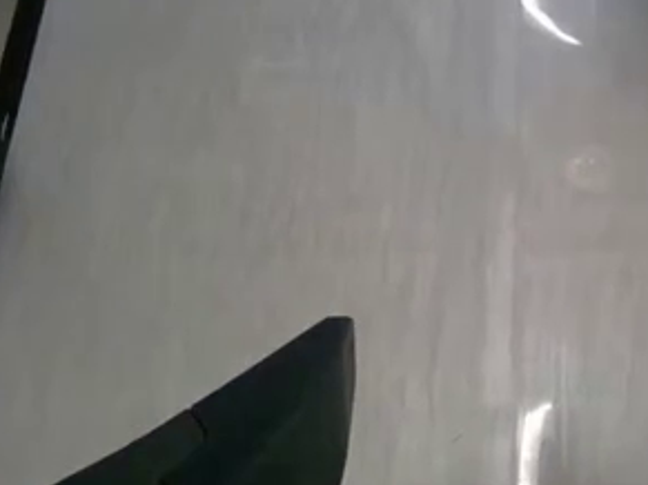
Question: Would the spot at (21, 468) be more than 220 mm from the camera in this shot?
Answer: yes

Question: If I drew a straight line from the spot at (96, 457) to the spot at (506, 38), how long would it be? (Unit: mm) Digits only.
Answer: 224

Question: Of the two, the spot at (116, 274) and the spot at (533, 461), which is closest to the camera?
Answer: spot at (533, 461)

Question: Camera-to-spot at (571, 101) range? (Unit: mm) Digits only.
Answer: 258

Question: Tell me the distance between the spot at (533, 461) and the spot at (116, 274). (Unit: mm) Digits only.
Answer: 183

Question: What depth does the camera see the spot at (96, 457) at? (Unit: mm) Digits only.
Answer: 289

